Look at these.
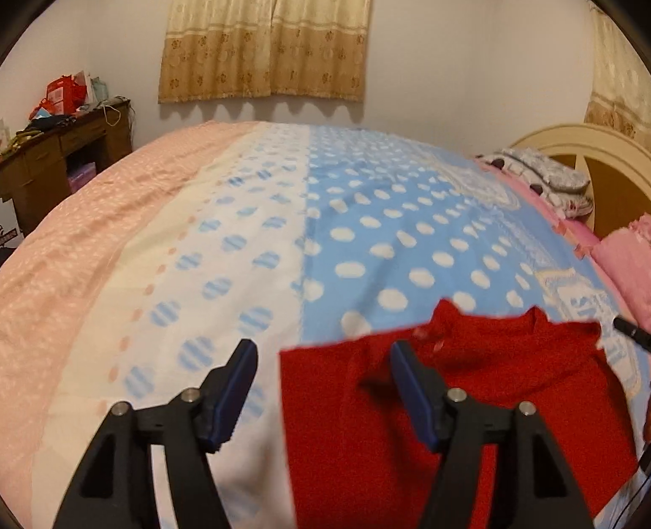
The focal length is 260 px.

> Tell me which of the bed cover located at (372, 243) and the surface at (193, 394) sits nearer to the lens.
The surface at (193, 394)
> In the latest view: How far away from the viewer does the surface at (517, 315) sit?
~249 millimetres
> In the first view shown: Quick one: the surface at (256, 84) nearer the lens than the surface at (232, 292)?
No
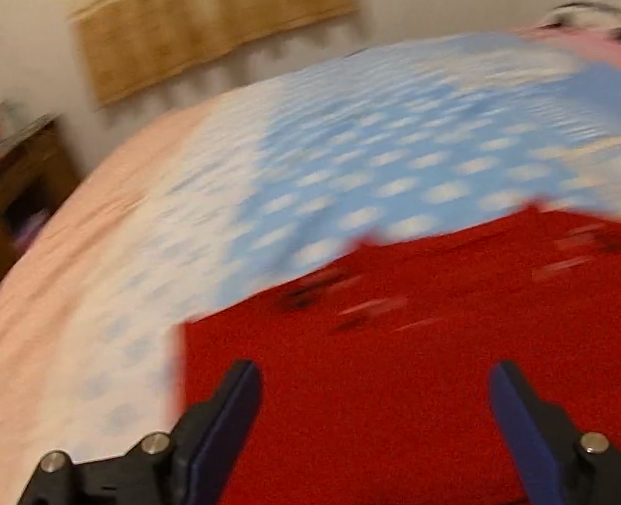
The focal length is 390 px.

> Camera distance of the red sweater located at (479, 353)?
~212 millimetres
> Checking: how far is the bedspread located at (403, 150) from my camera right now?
~474 millimetres
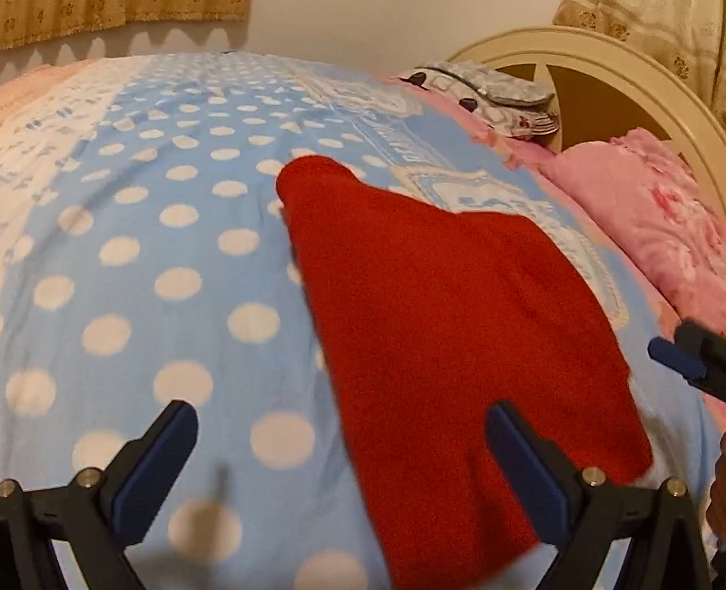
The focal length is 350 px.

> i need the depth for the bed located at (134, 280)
~185 millimetres
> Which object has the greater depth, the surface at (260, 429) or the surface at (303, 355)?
The surface at (303, 355)
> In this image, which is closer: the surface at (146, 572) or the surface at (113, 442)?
The surface at (146, 572)
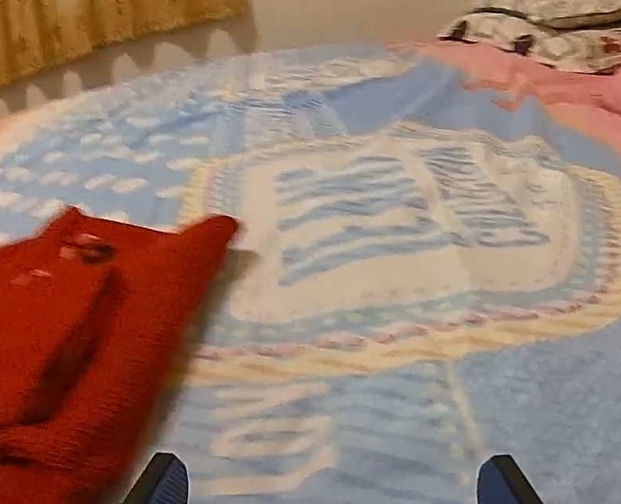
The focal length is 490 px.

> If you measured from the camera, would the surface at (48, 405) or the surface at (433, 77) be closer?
The surface at (48, 405)
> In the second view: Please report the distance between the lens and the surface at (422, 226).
~342 millimetres
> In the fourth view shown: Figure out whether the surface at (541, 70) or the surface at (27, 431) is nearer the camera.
The surface at (27, 431)
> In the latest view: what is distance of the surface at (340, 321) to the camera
~225 millimetres
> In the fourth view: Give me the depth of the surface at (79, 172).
~490 millimetres
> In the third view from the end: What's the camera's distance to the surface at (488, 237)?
~292 millimetres
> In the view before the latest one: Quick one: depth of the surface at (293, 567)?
~108 millimetres
